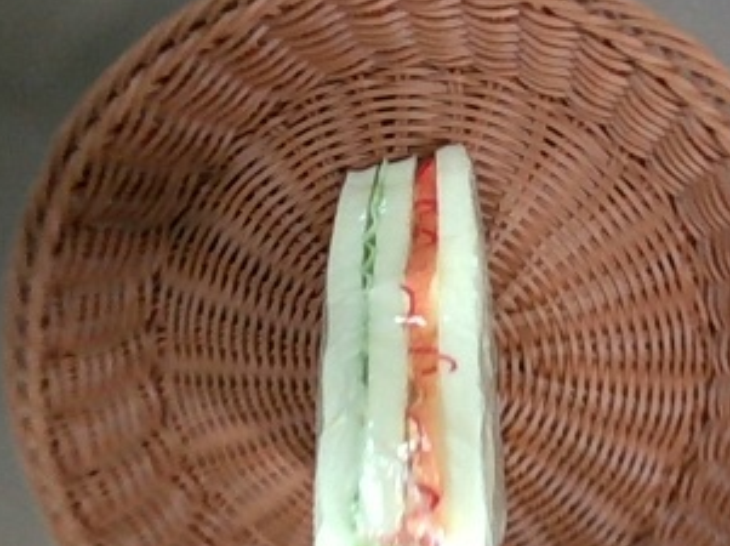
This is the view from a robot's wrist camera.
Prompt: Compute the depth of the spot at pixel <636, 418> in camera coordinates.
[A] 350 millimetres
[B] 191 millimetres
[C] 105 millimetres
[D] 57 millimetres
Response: A

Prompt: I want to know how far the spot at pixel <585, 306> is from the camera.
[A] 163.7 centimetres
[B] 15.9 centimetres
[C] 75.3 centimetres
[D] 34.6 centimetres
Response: D

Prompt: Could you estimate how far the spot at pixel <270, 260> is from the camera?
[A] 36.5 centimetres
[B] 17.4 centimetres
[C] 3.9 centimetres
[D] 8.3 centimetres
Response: A

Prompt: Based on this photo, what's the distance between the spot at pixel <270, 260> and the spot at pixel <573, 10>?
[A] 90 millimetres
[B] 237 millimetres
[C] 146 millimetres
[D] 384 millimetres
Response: C

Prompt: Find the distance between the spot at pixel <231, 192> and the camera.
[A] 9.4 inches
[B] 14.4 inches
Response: B

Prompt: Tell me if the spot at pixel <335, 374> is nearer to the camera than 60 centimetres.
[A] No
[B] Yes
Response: B

